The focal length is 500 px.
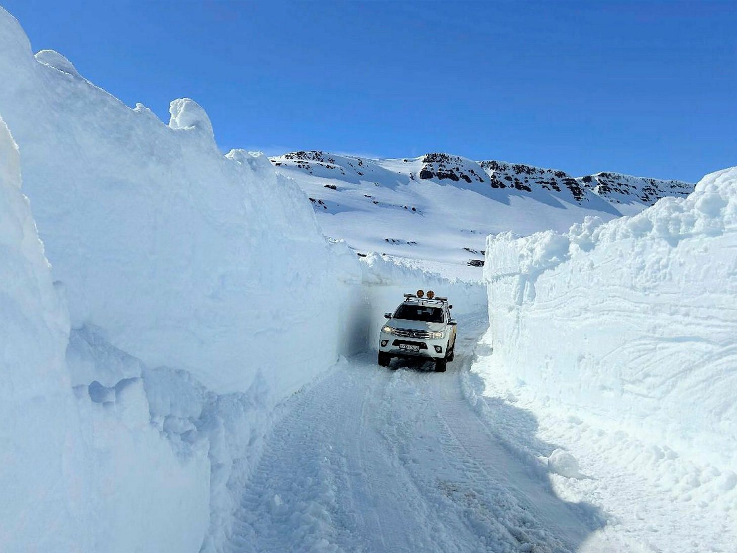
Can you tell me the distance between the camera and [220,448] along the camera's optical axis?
15.7 ft

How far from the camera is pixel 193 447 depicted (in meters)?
4.00

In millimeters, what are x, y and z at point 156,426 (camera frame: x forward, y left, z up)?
(3602, 1527, -1077)

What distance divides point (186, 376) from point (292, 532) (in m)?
2.38

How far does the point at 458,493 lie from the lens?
5.19 meters

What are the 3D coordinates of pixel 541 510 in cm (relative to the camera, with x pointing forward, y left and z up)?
(489, -171, -231)

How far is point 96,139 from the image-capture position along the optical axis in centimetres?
541

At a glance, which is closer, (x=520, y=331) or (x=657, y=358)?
(x=657, y=358)

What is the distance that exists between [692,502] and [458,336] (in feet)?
49.4

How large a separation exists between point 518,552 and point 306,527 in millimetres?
1801

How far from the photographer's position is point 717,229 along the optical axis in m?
5.23

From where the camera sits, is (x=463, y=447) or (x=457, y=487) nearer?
(x=457, y=487)

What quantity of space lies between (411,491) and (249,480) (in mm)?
1692

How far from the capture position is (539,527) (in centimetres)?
456

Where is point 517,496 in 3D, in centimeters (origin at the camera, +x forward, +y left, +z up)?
(517, -155, -229)

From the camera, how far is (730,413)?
16.2 feet

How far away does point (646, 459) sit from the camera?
566 centimetres

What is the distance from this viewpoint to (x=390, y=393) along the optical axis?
30.9 ft

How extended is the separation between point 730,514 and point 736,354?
1483 millimetres

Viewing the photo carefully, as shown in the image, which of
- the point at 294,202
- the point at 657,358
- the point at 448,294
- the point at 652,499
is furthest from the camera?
the point at 448,294

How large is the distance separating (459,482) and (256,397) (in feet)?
10.4

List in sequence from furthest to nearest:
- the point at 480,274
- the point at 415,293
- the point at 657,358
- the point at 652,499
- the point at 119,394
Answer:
the point at 480,274, the point at 415,293, the point at 657,358, the point at 652,499, the point at 119,394
